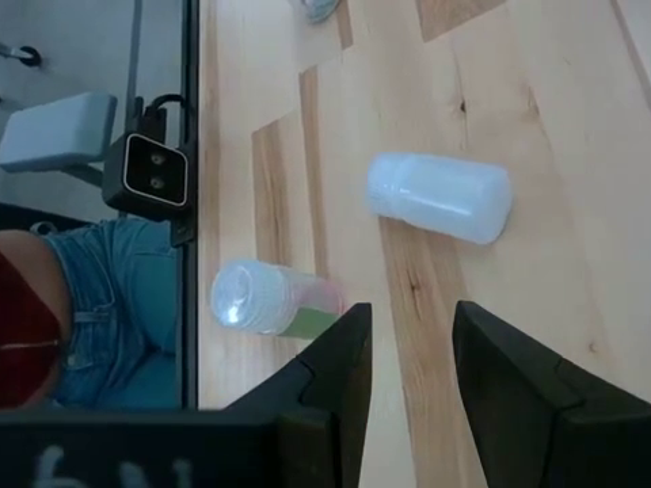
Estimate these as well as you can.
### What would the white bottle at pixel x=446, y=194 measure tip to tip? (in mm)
64 millimetres

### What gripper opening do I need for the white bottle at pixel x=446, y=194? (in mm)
32 millimetres

